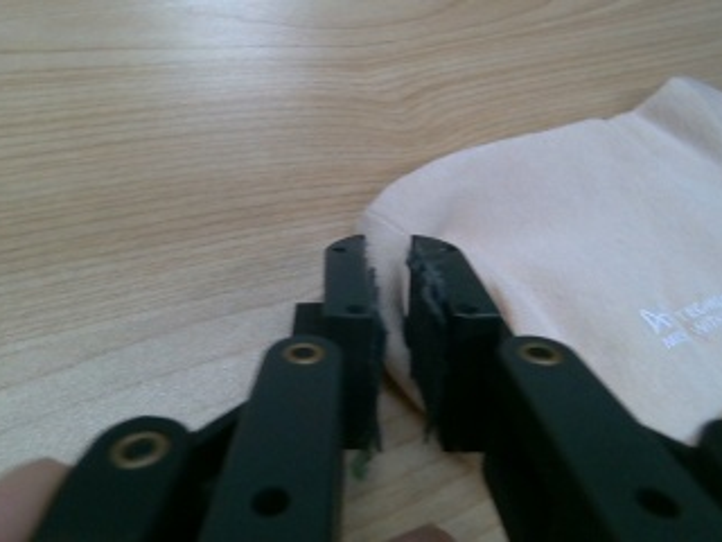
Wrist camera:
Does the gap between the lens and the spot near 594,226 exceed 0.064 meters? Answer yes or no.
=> yes
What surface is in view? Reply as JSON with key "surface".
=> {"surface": "light wood-grain tabletop"}
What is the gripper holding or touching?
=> The gripper has the edge of a pale, pinkish fabric item between its jaws.
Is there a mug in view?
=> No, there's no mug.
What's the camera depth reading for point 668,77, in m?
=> ~0.18 meters
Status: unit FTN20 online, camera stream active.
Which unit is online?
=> The unit online is FTN20.
